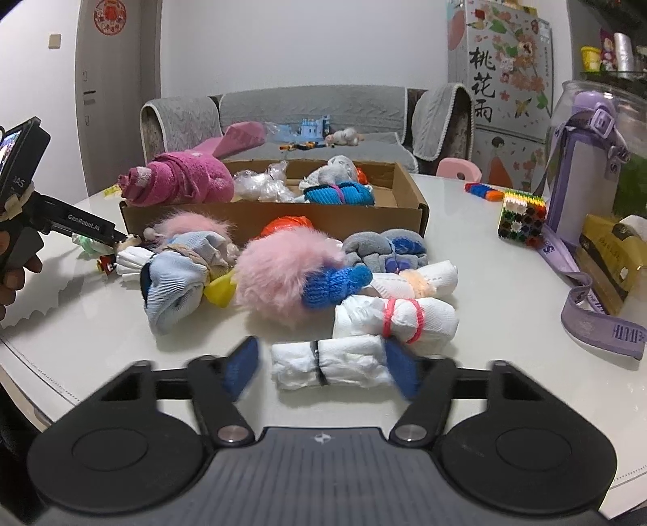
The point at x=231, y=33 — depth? 146.4 cm
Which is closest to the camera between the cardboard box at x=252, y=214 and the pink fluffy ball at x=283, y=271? the pink fluffy ball
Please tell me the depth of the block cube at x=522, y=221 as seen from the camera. 28.3 cm
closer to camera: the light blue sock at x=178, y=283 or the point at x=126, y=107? the light blue sock at x=178, y=283
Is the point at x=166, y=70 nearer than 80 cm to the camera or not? no
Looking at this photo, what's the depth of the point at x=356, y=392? 13.5 cm
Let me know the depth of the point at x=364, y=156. 120.6 cm
